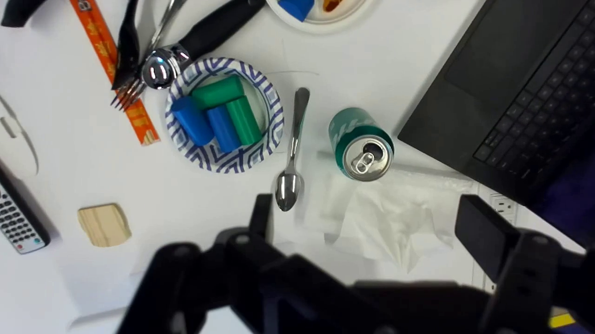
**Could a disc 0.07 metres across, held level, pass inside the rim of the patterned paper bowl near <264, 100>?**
Yes

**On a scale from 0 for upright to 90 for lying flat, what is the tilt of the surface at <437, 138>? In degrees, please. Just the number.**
89

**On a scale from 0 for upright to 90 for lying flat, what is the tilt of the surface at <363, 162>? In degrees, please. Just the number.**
80

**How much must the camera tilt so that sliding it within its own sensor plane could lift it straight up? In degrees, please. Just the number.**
69

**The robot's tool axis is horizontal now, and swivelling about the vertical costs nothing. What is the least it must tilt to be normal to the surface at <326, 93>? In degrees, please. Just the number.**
90

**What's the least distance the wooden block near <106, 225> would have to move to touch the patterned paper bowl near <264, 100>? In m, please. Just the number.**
0.16

